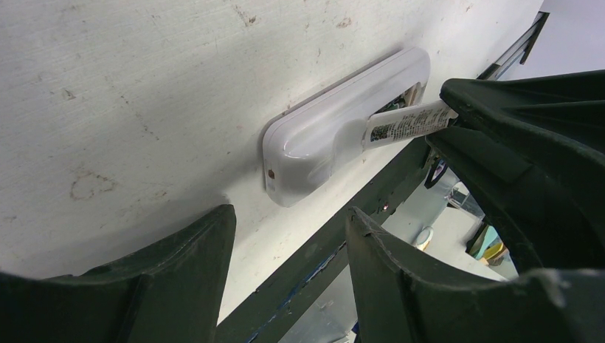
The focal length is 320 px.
d_depth(pixel x=305, y=306, pixel x=564, y=180): 8 inches
nearer item, pixel x=199, y=215 vs pixel x=476, y=138: pixel x=199, y=215
pixel x=294, y=111 observed depth: 6 inches
pixel x=529, y=85 depth value: 6 inches
pixel x=241, y=177 depth estimate: 6 inches
pixel x=476, y=138 to pixel x=305, y=306 dist: 9 inches
pixel x=199, y=215 to pixel x=529, y=85 dist: 7 inches
